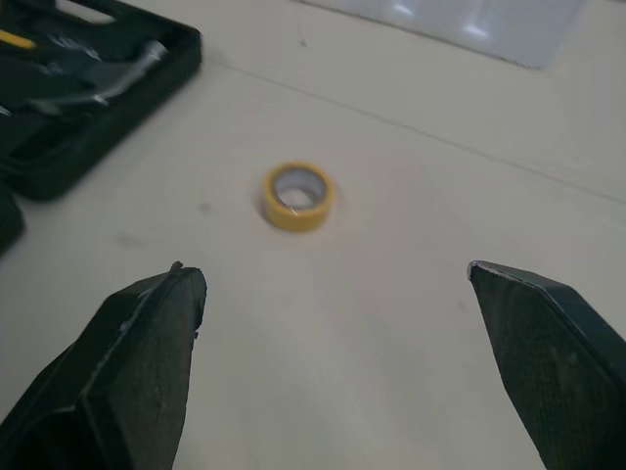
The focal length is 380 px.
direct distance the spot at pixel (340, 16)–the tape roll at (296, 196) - 10in
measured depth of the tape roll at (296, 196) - 10in
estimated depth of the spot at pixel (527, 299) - 3in
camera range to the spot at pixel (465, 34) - 16in
